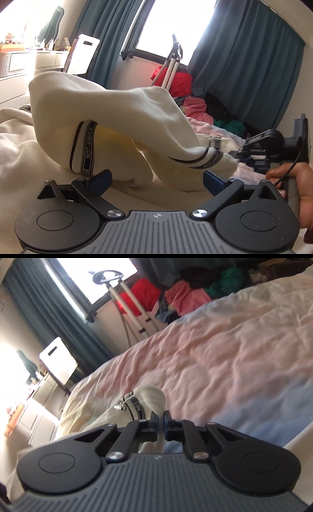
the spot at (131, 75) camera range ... 1.61m
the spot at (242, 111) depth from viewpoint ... 1.60m
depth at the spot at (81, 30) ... 1.29m
